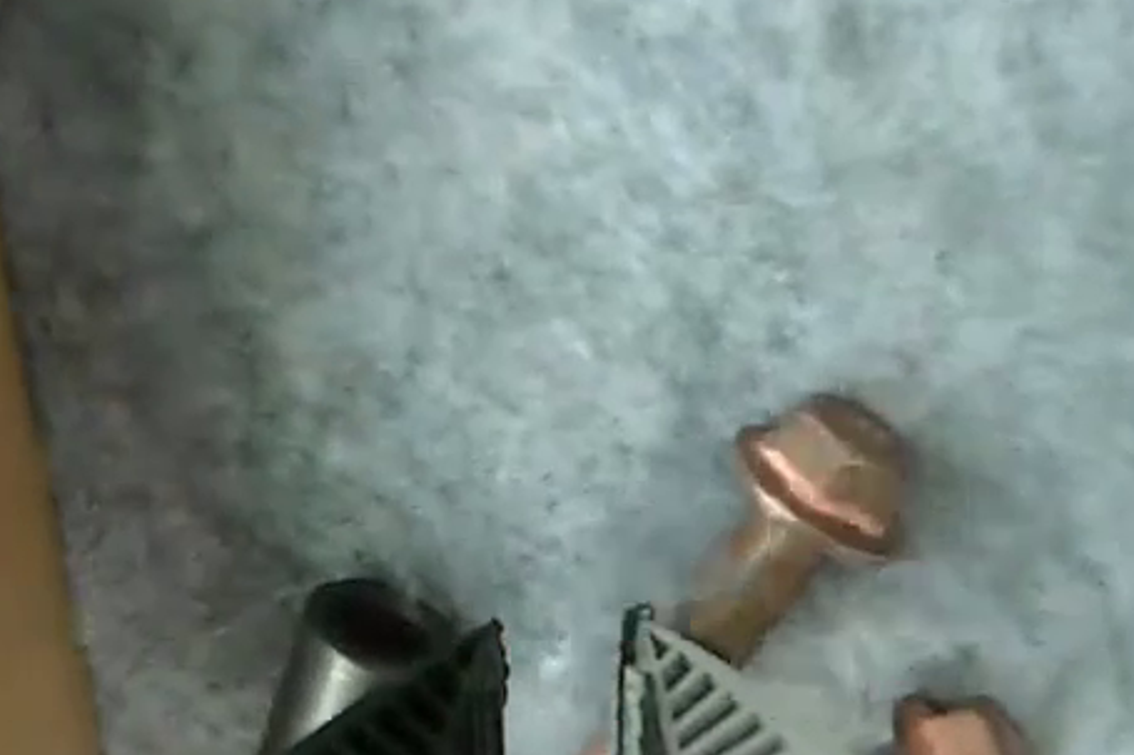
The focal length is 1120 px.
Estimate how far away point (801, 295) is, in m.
0.112
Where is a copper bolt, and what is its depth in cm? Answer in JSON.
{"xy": [823, 467], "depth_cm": 10.9}
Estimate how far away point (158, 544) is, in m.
0.129
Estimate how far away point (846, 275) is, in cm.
11.1
